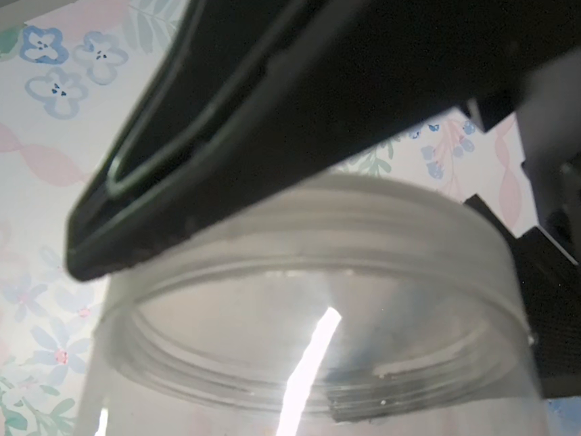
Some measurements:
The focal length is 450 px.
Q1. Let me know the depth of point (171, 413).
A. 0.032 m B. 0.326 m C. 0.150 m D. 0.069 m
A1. D

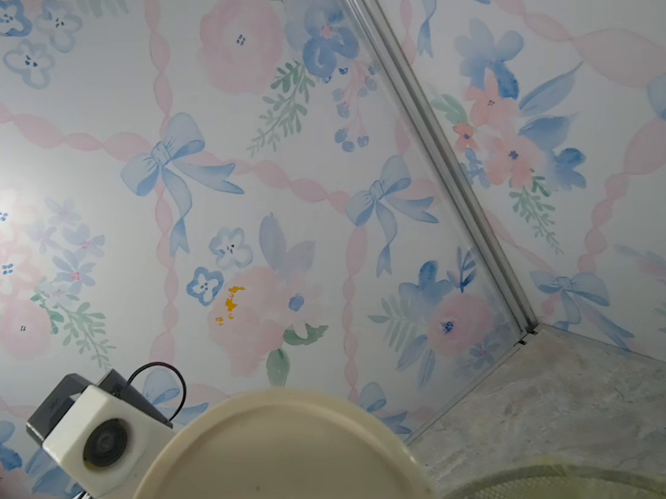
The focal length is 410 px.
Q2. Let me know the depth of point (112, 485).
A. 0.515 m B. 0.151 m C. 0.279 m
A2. B

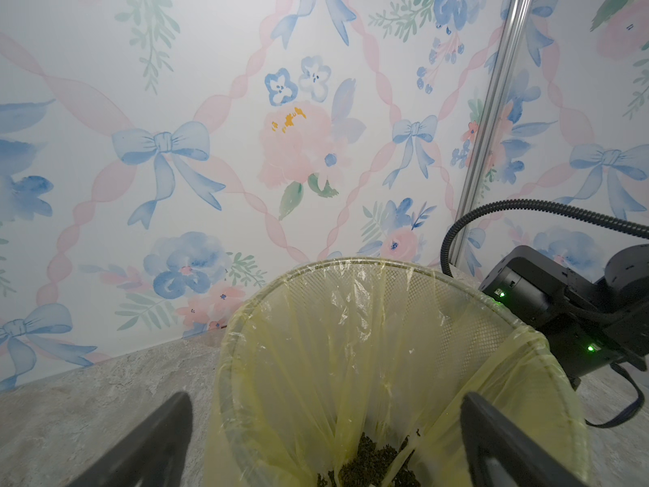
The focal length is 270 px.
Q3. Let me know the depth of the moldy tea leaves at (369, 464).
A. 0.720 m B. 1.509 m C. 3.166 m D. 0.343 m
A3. D

